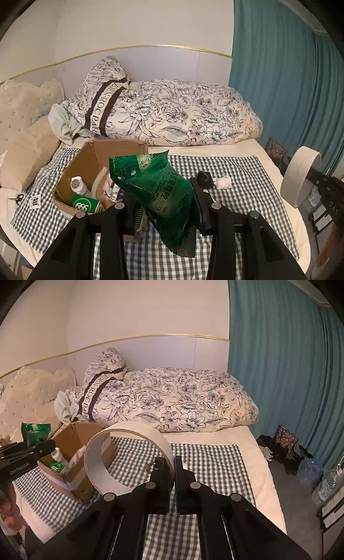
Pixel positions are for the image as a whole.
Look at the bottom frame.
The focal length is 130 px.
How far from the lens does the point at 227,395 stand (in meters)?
0.717

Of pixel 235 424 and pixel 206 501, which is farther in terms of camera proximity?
pixel 235 424

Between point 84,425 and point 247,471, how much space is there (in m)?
0.687

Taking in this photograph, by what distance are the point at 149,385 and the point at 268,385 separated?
4.167ft

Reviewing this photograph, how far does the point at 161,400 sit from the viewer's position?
693mm

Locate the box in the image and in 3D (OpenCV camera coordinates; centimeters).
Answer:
[82,435], at (-41.2, 4.7, 50.7)

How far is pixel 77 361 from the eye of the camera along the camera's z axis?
132.9 centimetres

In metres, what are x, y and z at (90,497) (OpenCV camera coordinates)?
(-0.269, 0.240, 0.328)

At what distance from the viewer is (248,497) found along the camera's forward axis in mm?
322

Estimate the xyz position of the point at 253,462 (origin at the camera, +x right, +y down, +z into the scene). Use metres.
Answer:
(0.340, 0.158, 0.467)

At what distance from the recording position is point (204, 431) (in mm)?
680

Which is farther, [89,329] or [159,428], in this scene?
[89,329]

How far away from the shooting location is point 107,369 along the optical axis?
32.96 inches

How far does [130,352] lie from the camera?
3.961 feet

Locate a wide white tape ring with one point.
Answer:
(129, 458)

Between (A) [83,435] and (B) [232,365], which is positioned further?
(B) [232,365]

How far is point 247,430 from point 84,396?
0.986m

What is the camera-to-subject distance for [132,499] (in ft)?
0.200

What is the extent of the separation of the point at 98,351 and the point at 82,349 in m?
0.319
